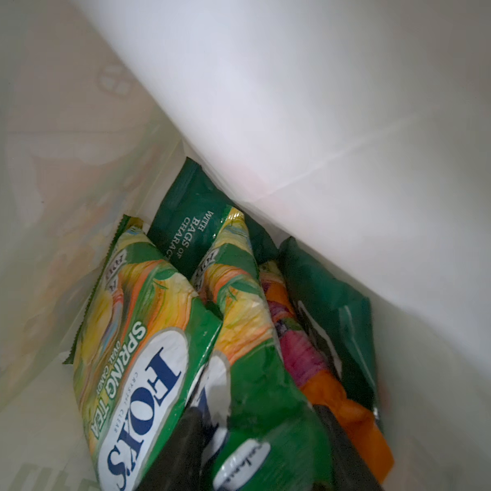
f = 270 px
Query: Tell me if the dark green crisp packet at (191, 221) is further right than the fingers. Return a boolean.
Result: false
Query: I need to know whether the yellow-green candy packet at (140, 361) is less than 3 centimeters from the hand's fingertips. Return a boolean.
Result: false
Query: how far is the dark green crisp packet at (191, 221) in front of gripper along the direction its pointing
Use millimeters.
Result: 145 millimeters
